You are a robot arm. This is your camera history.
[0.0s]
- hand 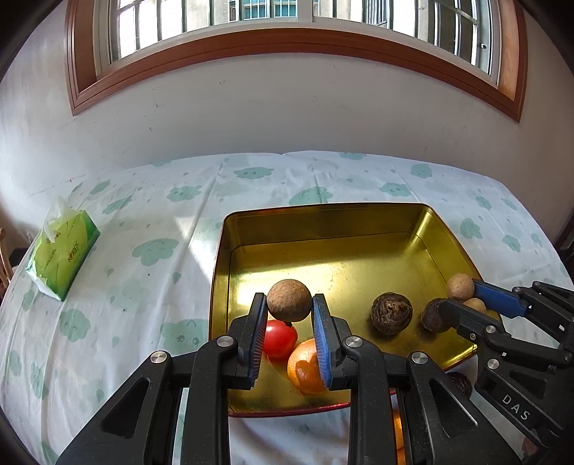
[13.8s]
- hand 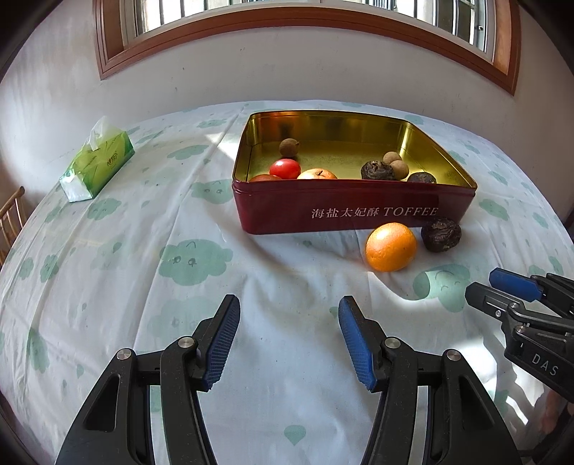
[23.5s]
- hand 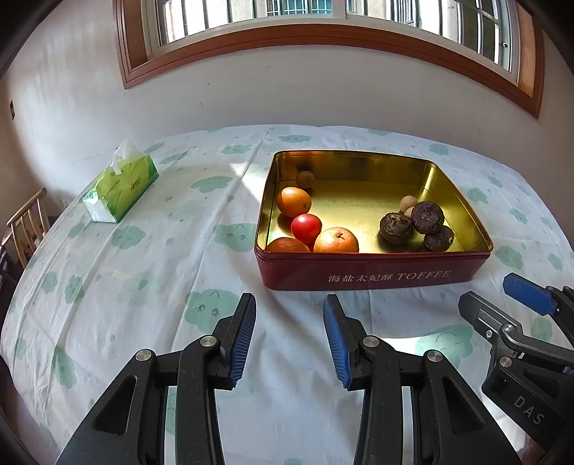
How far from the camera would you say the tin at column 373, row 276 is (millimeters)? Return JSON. {"result_mm": 175}
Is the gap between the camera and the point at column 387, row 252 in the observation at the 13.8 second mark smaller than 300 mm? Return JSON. {"result": true}
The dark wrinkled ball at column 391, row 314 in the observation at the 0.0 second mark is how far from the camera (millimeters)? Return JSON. {"result_mm": 162}
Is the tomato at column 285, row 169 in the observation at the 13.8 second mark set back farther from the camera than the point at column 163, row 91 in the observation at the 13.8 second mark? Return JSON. {"result": false}
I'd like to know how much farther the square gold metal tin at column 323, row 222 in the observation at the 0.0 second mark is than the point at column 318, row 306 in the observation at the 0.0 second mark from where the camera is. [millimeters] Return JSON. {"result_mm": 130}
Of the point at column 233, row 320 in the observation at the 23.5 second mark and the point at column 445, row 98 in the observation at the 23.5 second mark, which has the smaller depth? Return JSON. {"result": "point at column 233, row 320 in the observation at the 23.5 second mark"}
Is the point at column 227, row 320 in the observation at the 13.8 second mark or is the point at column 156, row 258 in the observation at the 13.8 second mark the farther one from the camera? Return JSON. {"result": "point at column 156, row 258 in the observation at the 13.8 second mark"}
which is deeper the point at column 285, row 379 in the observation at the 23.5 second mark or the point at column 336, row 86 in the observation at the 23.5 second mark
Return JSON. {"result": "point at column 336, row 86 in the observation at the 23.5 second mark"}
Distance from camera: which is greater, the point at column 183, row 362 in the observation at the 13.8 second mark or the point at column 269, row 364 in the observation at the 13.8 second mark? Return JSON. {"result": "point at column 269, row 364 in the observation at the 13.8 second mark"}
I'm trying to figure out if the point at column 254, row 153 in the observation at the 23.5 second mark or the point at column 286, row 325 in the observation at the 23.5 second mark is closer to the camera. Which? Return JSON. {"result": "point at column 286, row 325 in the observation at the 23.5 second mark"}
